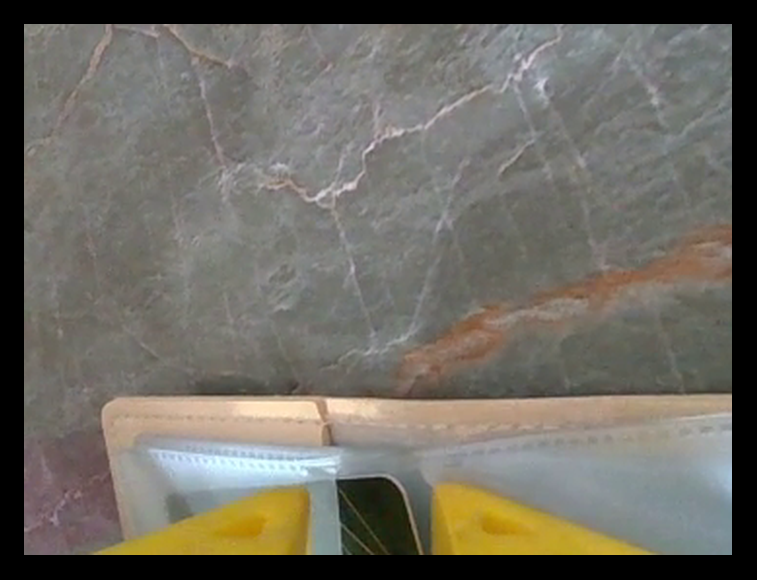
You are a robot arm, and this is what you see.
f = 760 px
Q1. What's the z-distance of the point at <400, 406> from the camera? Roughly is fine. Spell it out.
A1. One hundred nine millimetres

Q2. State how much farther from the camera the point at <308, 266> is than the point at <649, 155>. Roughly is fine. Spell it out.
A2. Thirty-eight millimetres

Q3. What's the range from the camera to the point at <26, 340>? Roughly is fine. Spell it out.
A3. One hundred ninety-four millimetres

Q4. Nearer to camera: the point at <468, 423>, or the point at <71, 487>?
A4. The point at <468, 423>

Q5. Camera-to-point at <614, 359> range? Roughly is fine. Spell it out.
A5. Eighty-eight millimetres

